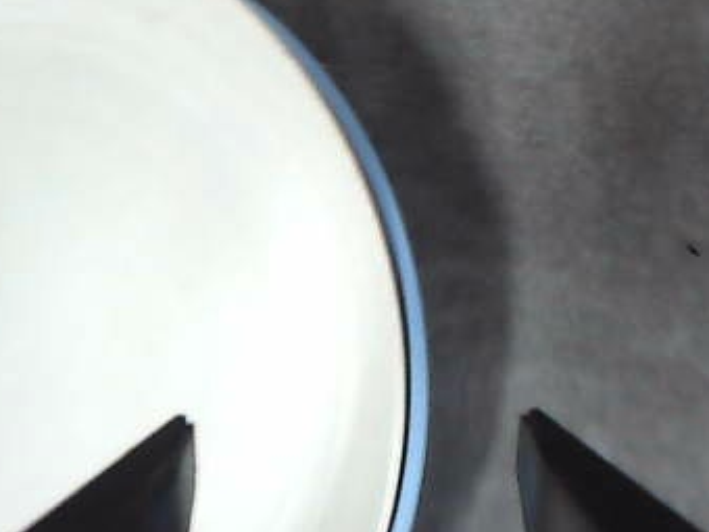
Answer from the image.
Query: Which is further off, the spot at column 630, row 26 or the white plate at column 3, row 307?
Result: The white plate at column 3, row 307.
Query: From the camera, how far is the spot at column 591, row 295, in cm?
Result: 19.1 cm.
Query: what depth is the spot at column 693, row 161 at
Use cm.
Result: 18.6 cm.
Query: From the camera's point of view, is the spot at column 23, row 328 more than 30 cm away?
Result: No.
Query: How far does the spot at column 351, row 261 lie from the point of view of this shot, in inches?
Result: 7.7 in.
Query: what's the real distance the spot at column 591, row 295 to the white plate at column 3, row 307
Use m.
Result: 0.142 m.
